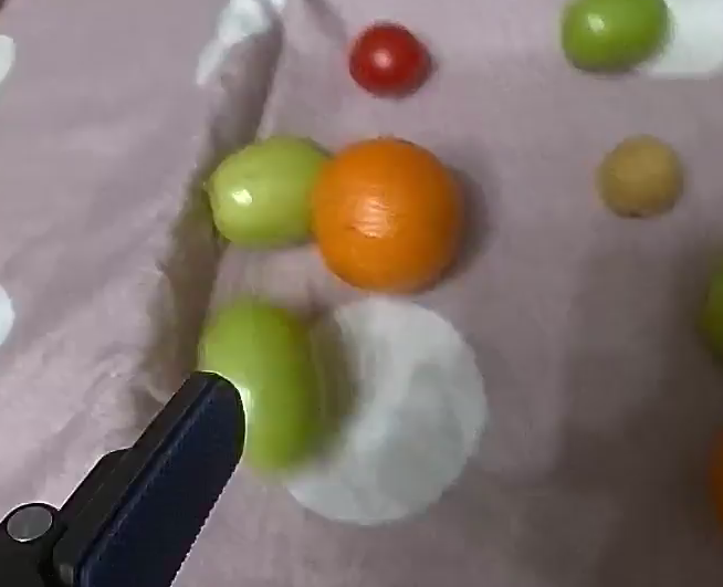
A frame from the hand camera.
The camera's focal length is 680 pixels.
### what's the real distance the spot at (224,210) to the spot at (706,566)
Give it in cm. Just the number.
17.6

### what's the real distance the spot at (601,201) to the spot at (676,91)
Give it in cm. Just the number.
6.2

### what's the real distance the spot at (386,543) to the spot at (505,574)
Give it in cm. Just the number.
3.3

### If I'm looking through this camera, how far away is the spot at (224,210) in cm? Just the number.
21.5

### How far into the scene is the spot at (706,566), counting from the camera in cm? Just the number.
15.5

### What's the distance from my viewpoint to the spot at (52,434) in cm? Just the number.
19.8

